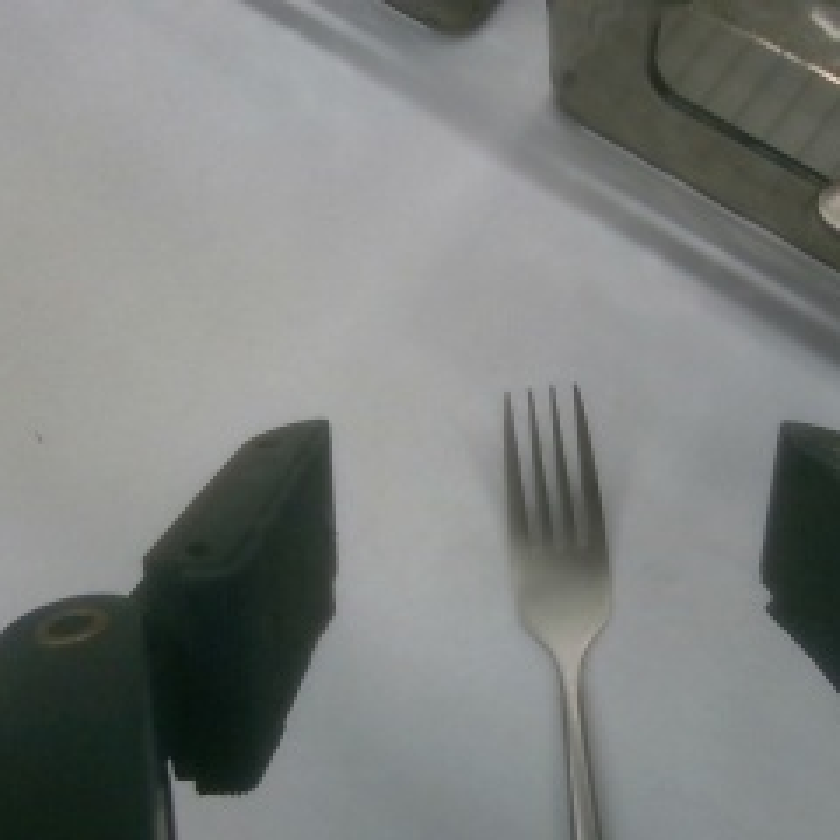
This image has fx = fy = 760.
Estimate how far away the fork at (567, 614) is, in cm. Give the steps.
True size ≈ 2.1 cm
Edge pixels: (524, 619), (611, 610)
Size in the image = √((611 − 524)² + (619 − 610)²) = 87 px
Distance = focal length × true size ÷ size in the image = 760 × 2.1 ÷ 87 = 18.3 cm
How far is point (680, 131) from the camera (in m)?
0.190
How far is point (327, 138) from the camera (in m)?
0.228
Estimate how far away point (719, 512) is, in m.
0.188
